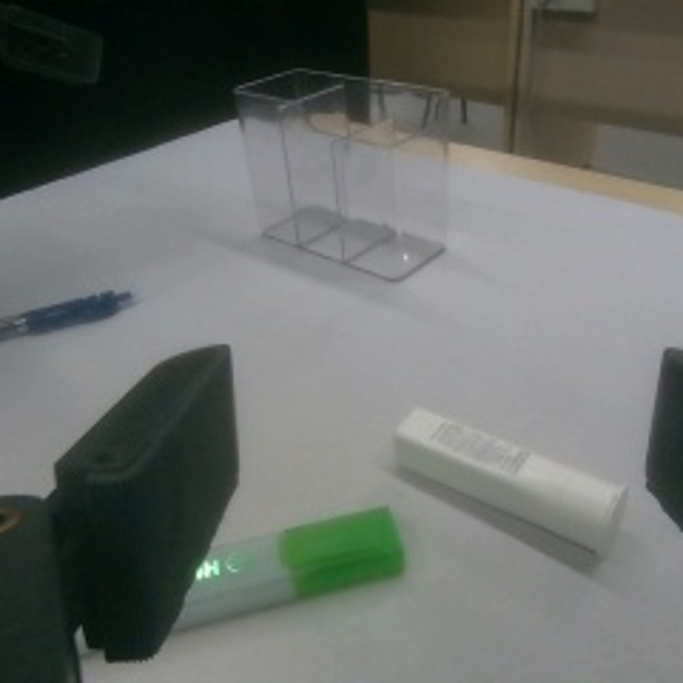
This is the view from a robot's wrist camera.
If the pen at [95, 305] tows the green highlighter at [325, 556] behind it, which way is the pair heading in the image, left or right?
[1] right
[2] left
[2] left
Would nudging the white eraser at [493, 470] leftward in the camera's view give it more room from the pen at [95, 305]?
[1] no
[2] yes
[1] no
If someone pokes the left side of the green highlighter at [325, 556] from the camera's perspective, does it slide farther or closer with respect to the white eraser at [493, 470]?
[1] closer
[2] farther
[1] closer
Should the photographer's focus distance for the pen at [95, 305] be set farther or nearer compared with that for the green highlighter at [325, 556]?
[1] farther
[2] nearer
[1] farther
